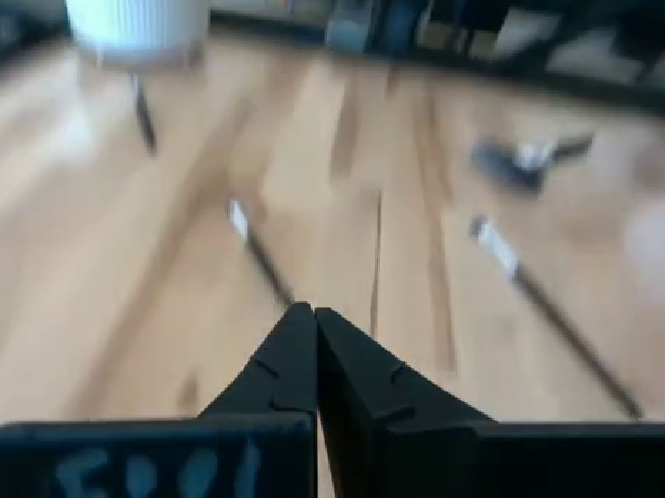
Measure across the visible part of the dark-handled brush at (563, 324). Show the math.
Physical span ~ 15.4 cm
Edges: (473, 219), (641, 415)
Apparent span = sqrt((641 - 473)**2 + (415 - 219)**2) = 258 px
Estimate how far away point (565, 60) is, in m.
0.595
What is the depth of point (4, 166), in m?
0.323
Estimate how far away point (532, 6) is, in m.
0.772
